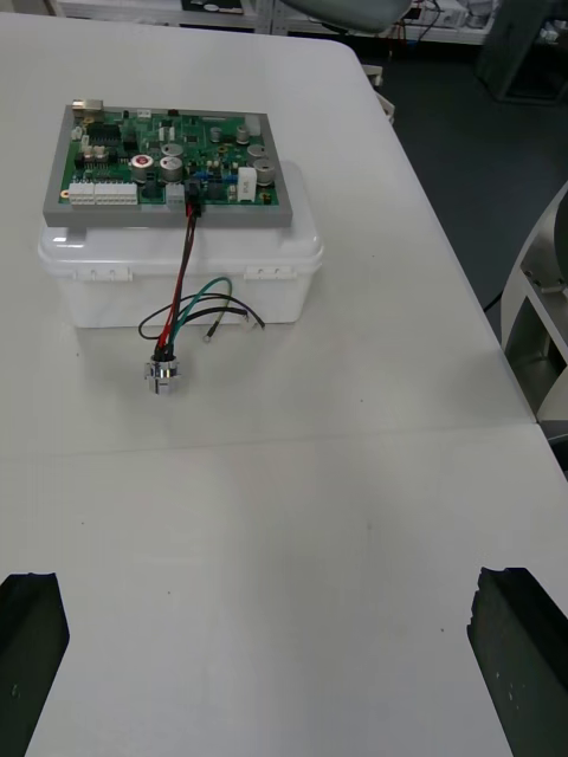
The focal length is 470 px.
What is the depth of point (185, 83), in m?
0.79
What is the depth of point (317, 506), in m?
0.40
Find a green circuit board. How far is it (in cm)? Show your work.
Pixel: (107, 146)
Edges: (67, 156), (249, 158)
Apparent size = √((249 − 67)² + (158 − 156)²) = 182 px
Physical size ≈ 15.7 cm
Distance = focal length × physical size ÷ apparent size = 470 × 15.7 ÷ 182 = 40.5 cm
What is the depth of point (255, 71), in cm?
85.1
